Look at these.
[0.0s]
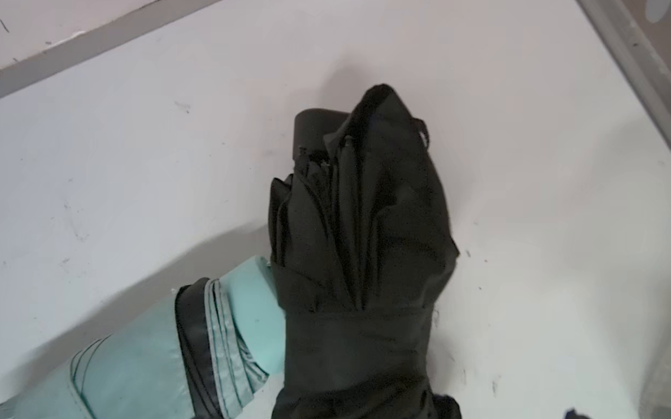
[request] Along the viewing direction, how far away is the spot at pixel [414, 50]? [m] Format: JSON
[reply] {"value_m": 0.231}
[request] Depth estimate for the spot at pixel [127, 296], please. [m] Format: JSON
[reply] {"value_m": 0.223}
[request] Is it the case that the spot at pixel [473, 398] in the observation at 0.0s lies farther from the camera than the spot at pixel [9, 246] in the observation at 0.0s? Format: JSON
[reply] {"value": false}
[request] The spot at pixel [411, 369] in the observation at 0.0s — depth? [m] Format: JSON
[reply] {"value_m": 0.145}
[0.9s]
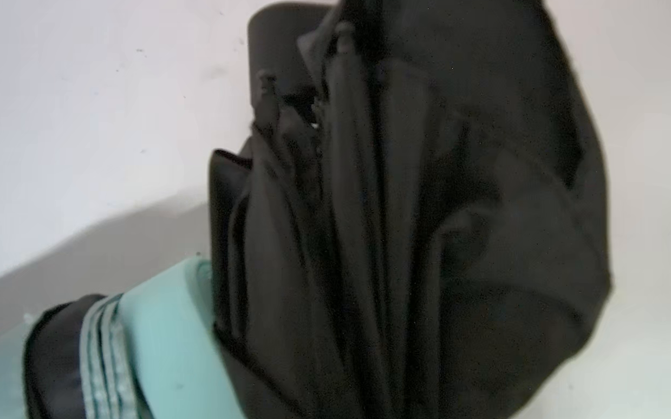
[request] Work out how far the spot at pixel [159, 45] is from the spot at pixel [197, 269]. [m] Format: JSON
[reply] {"value_m": 0.082}
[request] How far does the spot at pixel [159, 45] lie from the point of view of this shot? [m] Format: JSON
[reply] {"value_m": 0.142}
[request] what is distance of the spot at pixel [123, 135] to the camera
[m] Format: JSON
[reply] {"value_m": 0.141}
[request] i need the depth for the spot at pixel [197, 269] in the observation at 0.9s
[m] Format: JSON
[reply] {"value_m": 0.106}
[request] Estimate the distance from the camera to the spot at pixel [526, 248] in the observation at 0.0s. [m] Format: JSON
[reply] {"value_m": 0.192}
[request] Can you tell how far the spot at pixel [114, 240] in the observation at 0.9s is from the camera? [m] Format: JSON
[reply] {"value_m": 0.137}
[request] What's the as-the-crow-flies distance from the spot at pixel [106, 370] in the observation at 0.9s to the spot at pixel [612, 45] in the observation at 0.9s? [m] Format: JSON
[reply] {"value_m": 0.178}
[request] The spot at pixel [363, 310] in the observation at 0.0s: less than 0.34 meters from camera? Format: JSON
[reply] {"value": true}
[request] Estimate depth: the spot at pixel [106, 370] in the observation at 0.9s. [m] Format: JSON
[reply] {"value_m": 0.099}
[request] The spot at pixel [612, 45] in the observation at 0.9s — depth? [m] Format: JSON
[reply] {"value_m": 0.116}
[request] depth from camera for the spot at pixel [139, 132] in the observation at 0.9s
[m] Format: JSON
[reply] {"value_m": 0.140}
